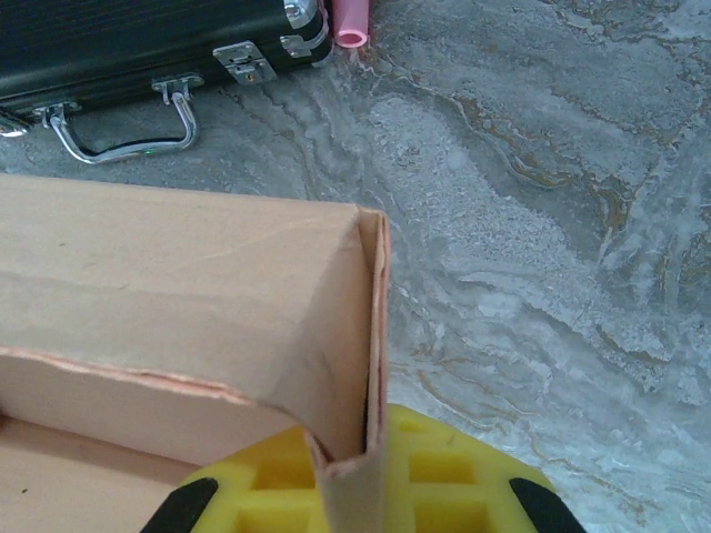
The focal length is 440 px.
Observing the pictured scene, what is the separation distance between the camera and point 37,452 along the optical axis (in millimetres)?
146

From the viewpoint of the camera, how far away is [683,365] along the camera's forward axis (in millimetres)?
233

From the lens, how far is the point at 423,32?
0.281 m

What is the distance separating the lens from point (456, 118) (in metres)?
0.271

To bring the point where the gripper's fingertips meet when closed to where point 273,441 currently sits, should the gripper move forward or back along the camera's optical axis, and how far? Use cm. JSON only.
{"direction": "back", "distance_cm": 1.8}

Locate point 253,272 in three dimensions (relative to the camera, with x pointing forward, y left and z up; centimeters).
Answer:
(7.5, 1.8, -0.1)

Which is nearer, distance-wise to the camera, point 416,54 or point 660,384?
point 660,384

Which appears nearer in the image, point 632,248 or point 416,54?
point 632,248

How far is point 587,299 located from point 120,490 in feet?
0.786

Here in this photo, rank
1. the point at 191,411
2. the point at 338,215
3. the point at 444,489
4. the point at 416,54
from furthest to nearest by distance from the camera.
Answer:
the point at 416,54, the point at 191,411, the point at 338,215, the point at 444,489

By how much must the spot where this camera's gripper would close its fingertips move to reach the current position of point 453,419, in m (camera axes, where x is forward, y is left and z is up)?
(0.161, -0.056, -0.054)

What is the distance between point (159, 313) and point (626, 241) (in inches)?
10.10

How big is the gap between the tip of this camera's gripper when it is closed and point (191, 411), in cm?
5.5

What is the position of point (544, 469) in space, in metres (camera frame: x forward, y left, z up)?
(0.242, -0.106, -0.114)

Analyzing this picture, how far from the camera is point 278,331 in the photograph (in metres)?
0.064

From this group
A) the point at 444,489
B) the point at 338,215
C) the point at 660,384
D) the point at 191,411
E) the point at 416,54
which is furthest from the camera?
the point at 416,54

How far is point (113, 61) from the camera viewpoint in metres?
0.259

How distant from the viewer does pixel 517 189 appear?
0.260m

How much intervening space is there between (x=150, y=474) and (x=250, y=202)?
10.2 cm

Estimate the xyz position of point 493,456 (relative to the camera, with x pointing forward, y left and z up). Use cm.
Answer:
(6.9, -2.2, -3.1)

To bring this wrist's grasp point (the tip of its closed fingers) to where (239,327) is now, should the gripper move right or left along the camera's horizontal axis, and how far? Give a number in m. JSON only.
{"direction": "left", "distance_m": 0.019}

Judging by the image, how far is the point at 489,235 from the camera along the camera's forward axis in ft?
0.855

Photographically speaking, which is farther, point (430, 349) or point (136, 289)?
point (430, 349)

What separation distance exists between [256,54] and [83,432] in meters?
0.218

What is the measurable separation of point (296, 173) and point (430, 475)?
24.4 centimetres

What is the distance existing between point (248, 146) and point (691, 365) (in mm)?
298

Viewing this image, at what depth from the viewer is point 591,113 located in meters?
0.255
